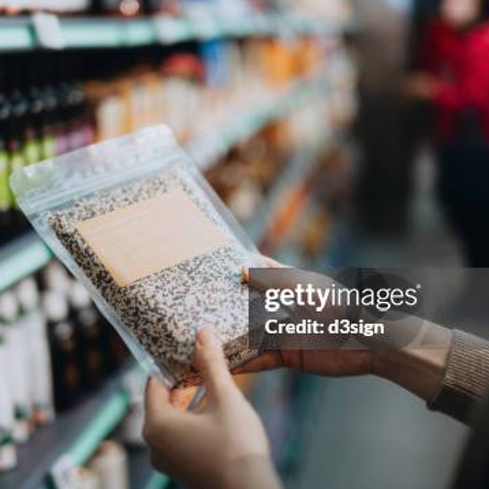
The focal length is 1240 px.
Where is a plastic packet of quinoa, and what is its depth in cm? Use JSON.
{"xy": [145, 246], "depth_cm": 112.8}
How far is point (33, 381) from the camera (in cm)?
155.2
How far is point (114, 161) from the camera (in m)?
1.205
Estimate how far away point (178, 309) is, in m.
1.103
